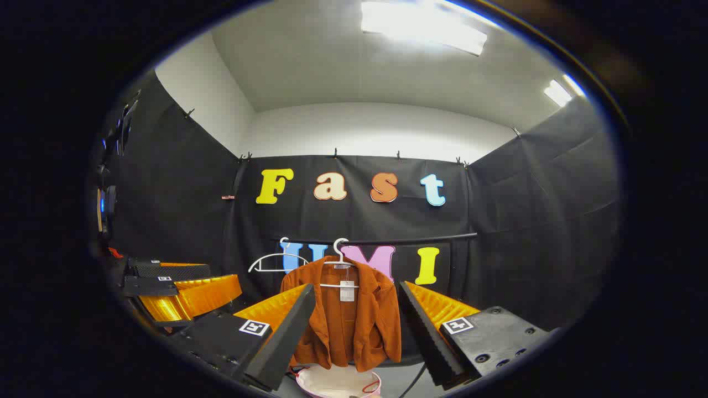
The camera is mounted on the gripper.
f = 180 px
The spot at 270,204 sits 118.7cm from the camera.
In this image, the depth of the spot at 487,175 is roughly 111.1cm.
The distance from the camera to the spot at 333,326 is 48.3cm.
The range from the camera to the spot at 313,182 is 127.0cm.
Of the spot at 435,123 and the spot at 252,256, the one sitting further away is the spot at 435,123.
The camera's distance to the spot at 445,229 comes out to 111.9cm.
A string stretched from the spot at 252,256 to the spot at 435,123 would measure 275.2cm.
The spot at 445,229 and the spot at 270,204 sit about 127.4cm from each other.
